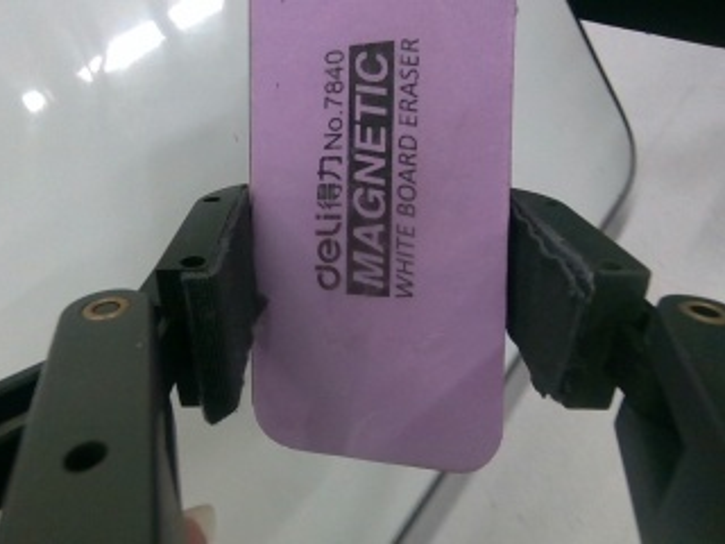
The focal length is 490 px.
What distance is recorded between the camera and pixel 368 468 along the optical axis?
0.172 m

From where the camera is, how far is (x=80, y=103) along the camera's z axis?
135 millimetres

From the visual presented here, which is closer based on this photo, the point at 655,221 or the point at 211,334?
the point at 211,334

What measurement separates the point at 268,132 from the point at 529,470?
0.598 ft

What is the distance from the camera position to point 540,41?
0.240 m

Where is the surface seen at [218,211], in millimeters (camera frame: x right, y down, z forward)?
(-29, -12, 99)

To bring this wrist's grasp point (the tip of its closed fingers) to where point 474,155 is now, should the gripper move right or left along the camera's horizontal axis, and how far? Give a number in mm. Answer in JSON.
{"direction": "right", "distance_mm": 22}

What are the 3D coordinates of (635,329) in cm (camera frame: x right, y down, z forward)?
(4.4, 0.9, 8.1)

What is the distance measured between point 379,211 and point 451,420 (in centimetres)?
4.7

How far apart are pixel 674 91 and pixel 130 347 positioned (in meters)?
0.420

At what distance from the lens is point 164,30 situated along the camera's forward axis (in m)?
0.147

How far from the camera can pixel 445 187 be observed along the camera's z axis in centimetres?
10.1

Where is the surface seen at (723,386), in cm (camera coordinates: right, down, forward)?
(4.5, 1.4, 6.2)

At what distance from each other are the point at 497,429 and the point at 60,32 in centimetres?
15.3

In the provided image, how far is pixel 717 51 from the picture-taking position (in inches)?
15.44

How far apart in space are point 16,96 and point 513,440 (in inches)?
8.72

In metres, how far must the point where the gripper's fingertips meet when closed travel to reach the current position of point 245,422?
0.075

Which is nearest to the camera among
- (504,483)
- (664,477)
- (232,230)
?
(664,477)

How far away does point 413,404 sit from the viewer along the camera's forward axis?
107 mm

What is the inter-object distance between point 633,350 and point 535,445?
15.8cm

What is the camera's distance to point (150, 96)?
14.4 centimetres

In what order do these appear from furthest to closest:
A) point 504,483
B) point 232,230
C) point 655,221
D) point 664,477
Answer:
point 655,221
point 504,483
point 232,230
point 664,477

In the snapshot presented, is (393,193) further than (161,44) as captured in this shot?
No

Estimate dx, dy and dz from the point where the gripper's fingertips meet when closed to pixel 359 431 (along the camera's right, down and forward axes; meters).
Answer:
(-0.002, 0.040, 0.001)

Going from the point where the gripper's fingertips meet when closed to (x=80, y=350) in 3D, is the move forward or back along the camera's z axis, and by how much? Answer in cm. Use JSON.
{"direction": "back", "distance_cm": 4.1}

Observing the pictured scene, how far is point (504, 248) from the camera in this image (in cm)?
10.1
